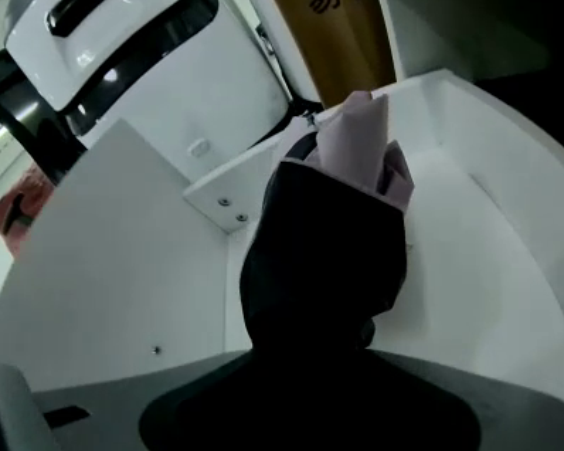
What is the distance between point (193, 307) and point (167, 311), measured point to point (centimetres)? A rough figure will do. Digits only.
3
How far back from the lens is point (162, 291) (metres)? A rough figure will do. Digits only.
0.20
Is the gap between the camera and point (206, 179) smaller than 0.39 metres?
Yes.
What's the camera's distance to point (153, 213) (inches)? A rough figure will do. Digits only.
9
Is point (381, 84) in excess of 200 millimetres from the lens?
Yes.
